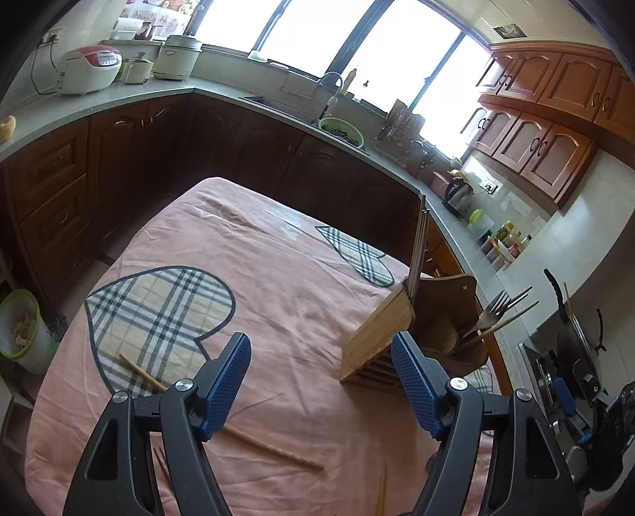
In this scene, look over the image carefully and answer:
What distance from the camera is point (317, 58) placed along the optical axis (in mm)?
1288

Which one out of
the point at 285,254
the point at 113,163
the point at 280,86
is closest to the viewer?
the point at 285,254

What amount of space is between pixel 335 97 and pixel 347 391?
162.5 cm

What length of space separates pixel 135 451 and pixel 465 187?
1776mm

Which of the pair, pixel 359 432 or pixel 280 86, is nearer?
pixel 359 432

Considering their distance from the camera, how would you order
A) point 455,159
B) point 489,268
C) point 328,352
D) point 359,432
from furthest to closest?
1. point 455,159
2. point 489,268
3. point 328,352
4. point 359,432

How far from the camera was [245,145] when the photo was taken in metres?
1.138

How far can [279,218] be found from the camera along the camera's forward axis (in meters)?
0.464

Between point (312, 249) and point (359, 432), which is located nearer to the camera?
point (359, 432)

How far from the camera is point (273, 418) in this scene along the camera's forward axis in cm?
21.4

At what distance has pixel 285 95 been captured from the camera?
138.0 centimetres

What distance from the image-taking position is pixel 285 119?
41.71 inches

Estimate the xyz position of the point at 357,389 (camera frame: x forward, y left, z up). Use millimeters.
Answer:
(283, -48, -138)

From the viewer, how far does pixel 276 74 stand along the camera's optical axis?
128.2 centimetres

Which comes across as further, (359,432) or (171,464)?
(359,432)

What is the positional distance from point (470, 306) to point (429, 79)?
1958 mm

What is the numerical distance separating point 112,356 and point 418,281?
30.0 centimetres

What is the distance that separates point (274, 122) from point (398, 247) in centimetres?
90.9

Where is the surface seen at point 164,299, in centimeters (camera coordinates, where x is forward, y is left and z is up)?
(24.3, 17.0, -2.7)

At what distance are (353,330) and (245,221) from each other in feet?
0.815

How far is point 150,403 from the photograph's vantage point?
0.066 meters

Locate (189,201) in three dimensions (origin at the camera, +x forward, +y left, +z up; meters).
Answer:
(0.382, 0.220, 0.126)

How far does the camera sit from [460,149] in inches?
66.45
